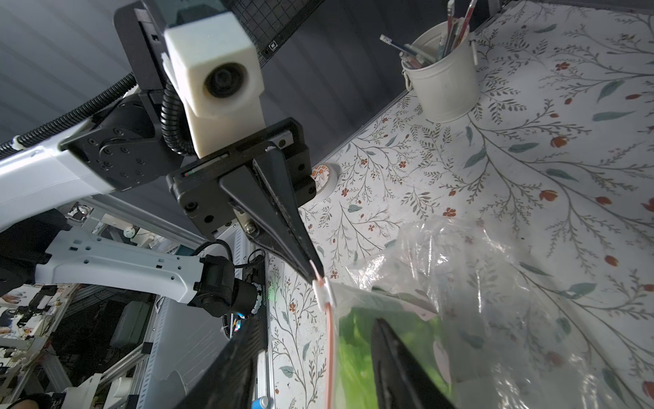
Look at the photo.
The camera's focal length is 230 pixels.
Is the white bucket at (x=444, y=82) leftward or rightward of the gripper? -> Right.
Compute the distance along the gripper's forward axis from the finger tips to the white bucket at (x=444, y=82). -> 324 millimetres.
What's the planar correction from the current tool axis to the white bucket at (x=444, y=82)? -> 190 millimetres right / 82 millimetres up.
